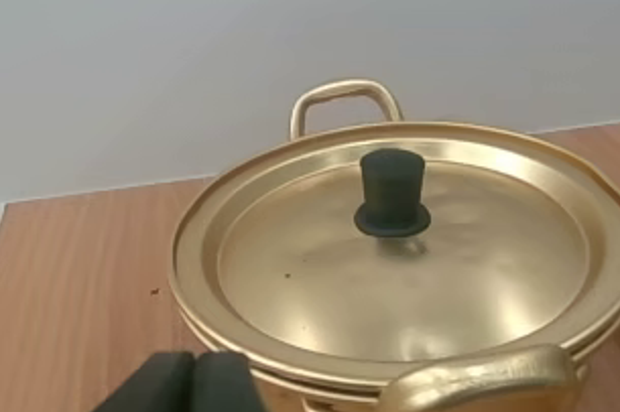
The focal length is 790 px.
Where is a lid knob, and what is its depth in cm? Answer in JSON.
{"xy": [393, 212], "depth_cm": 27.7}
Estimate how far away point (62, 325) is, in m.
0.379
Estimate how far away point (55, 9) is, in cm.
44.4
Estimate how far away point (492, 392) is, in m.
0.195
